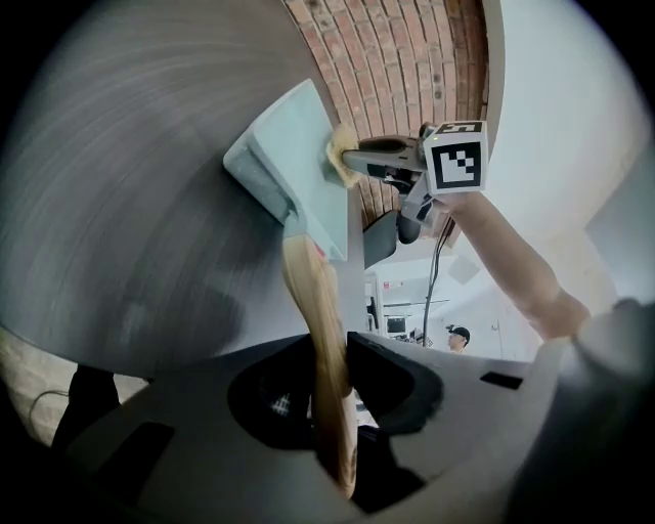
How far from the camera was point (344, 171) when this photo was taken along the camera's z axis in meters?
0.22

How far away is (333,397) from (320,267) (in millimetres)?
80

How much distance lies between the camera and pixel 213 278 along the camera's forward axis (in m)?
0.07

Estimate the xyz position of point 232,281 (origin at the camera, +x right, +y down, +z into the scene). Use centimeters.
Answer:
(-5.4, 1.2, 7.9)

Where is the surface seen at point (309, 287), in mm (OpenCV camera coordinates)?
(-12, 16, 92)

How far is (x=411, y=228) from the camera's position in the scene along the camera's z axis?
976 millimetres

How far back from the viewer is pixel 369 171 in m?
0.20

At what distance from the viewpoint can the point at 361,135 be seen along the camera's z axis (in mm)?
575

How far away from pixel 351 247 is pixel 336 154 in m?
0.25

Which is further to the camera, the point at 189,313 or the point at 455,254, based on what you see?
the point at 455,254

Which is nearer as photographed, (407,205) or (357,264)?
(407,205)

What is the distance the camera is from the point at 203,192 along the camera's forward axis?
0.06 m

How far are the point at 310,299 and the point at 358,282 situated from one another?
1.277 feet

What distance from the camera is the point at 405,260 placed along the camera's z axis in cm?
122.3

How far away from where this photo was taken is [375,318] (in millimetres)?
1227

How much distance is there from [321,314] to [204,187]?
0.09 metres

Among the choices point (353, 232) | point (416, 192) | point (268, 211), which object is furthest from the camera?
point (353, 232)
